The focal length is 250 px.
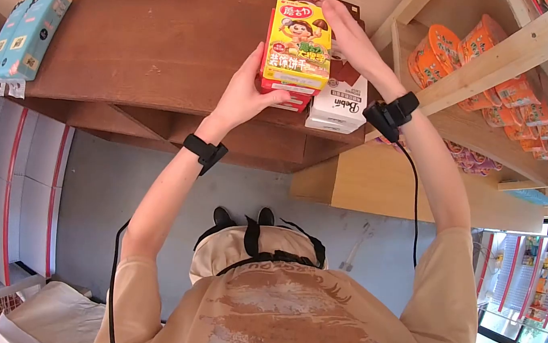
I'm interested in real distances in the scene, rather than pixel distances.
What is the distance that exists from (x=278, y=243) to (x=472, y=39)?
0.583 meters

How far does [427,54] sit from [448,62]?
4.6cm

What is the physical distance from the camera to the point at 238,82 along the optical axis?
375mm

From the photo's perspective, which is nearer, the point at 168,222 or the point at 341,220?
the point at 168,222

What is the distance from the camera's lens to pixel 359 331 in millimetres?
241

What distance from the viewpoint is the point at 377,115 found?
0.354 m

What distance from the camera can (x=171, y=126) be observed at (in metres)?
0.927

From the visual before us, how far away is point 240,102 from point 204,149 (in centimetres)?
9.3

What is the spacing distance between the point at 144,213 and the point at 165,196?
4.2 centimetres

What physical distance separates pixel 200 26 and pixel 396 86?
0.452 metres

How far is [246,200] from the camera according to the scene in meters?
1.428

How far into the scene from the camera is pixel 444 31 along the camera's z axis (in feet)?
1.203

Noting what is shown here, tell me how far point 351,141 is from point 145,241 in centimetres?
44.0

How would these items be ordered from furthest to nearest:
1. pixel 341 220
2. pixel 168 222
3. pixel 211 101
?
pixel 341 220
pixel 211 101
pixel 168 222

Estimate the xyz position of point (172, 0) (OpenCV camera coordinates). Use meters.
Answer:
(-0.258, -0.450, 0.498)

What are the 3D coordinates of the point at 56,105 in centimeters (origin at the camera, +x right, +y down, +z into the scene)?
(-106.5, -32.1, 83.9)

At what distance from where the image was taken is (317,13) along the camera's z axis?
31.8 centimetres

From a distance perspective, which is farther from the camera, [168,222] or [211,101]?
[211,101]

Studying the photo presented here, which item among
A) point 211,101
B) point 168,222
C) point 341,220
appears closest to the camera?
point 168,222

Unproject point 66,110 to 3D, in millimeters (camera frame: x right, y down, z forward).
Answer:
(-993, -290, 854)

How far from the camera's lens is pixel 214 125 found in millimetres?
375

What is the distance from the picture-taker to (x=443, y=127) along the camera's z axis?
1.627 ft
